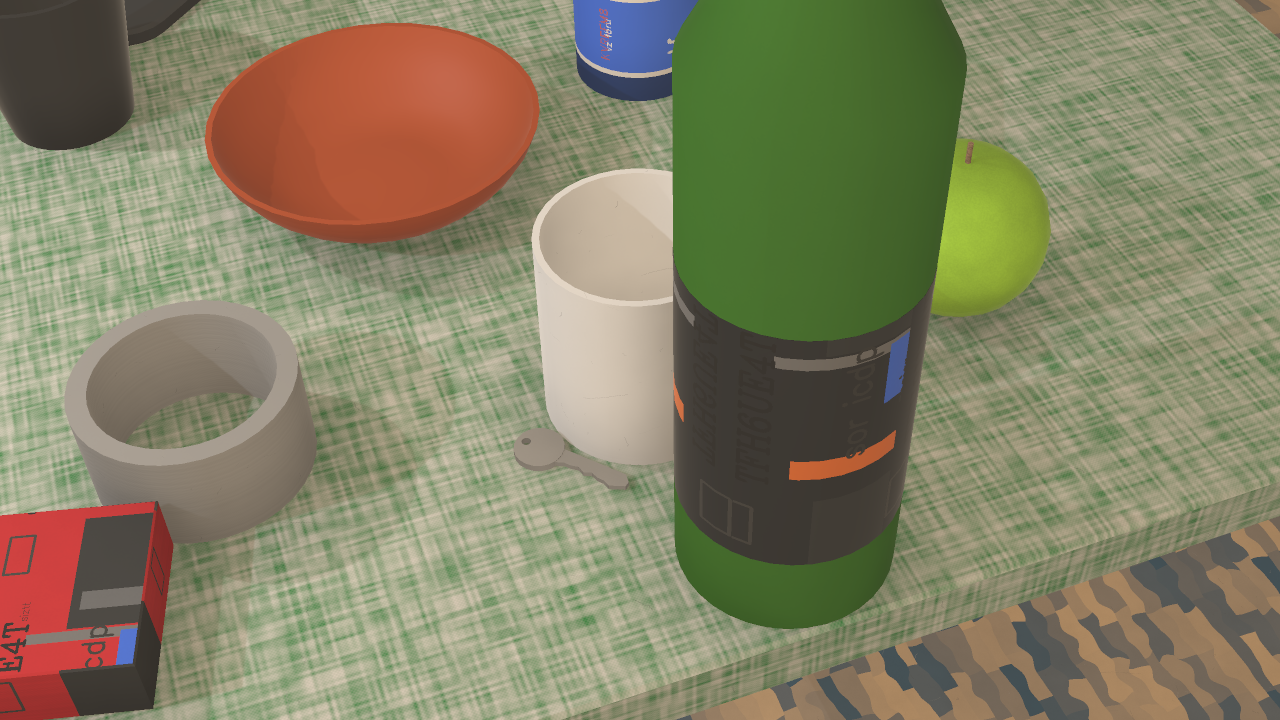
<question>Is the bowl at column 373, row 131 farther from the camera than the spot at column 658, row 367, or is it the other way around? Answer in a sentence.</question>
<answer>That would be the bowl at column 373, row 131.</answer>
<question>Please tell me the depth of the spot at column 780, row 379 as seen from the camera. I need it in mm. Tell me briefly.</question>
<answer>Depth: 522 mm.</answer>
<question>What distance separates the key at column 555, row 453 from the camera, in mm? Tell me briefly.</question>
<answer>679 mm, roughly.</answer>
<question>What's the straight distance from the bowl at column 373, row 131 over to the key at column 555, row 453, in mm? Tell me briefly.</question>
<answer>Straight line: 245 mm.</answer>
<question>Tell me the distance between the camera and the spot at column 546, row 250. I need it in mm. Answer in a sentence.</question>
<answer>That's 662 mm.</answer>
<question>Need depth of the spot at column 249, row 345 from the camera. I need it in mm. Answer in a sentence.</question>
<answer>I'd estimate 684 mm.</answer>
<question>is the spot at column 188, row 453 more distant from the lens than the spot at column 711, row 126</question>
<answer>Yep.</answer>
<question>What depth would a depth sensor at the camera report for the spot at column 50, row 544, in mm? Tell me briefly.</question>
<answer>Roughly 616 mm from the viewpoint.</answer>
